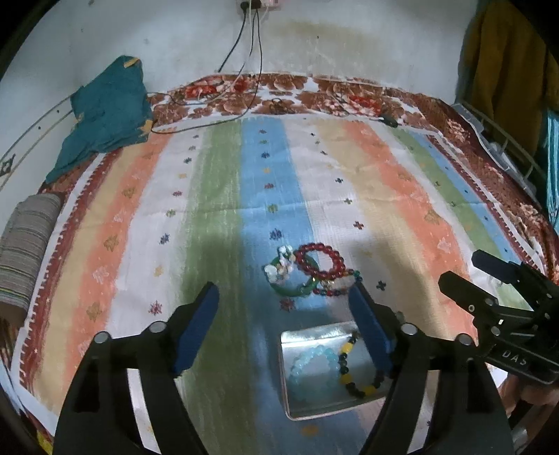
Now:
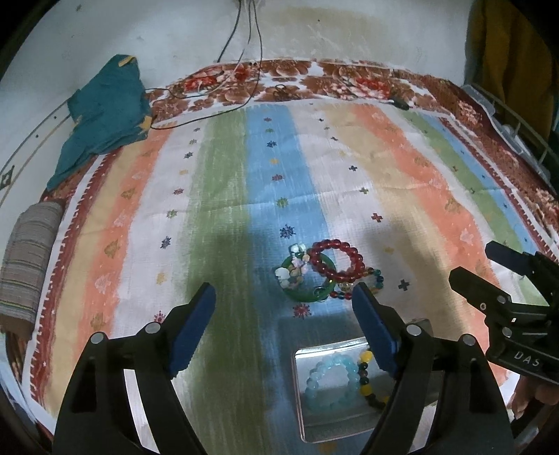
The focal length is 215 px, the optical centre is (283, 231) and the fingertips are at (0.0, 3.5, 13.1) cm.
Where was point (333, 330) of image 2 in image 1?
[315, 323]
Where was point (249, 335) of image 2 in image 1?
[238, 324]
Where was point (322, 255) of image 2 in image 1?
[307, 256]
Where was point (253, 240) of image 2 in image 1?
[244, 240]
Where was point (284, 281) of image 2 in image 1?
[272, 277]
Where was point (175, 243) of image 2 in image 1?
[173, 240]
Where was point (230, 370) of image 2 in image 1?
[219, 357]
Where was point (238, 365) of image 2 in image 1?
[228, 352]
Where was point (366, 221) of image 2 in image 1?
[348, 228]
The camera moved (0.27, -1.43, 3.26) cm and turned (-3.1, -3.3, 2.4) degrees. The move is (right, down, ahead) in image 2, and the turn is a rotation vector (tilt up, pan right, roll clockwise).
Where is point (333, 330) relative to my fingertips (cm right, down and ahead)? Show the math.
In image 1: (315, 323)
Lens distortion: too large to triangulate
Estimated depth ≈ 23.2 cm
Right of the camera ≈ 5.9 cm
Down from the camera ≈ 11.8 cm
Offset = (right, down, depth) − fingertips = (5.9, 11.8, 23.2) − (0.0, 3.5, 13.1) = (5.9, 8.3, 10.1) cm
Would closing now pinch that exact spot? no
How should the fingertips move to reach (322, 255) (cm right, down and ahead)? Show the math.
In image 1: (307, 256)
Lens distortion: small
With the camera's turn undone = (307, 256) rotated by (3.1, 3.3, -2.4) degrees = (320, 243)
Disparity in y = 243 − 255 = -12 px
Pixels from centre = 243 − 231 = 12 px
Depth = (focal length × move down − pixels from centre × move ahead) / disparity = (215 × (-1.43) − 12 × 3.26) / (-12) = (-307.45 − 39.12) / (-12) = -346.57 / (-12) = 28.9 cm
Right of the camera = (x − centre x) × depth / focal length = (322 − 283) × 28.9 / 215 = 5.2 cm
Down from the camera = (y − centre y) × depth / focal length = (255 − 231) × 28.9 / 215 = 3.2 cm
Offset = (right, down, depth) − fingertips = (5.2, 3.2, 28.9) − (0.0, 3.5, 13.1) = (5.2, -0.3, 15.8) cm
Would closing now pinch that exact spot? no
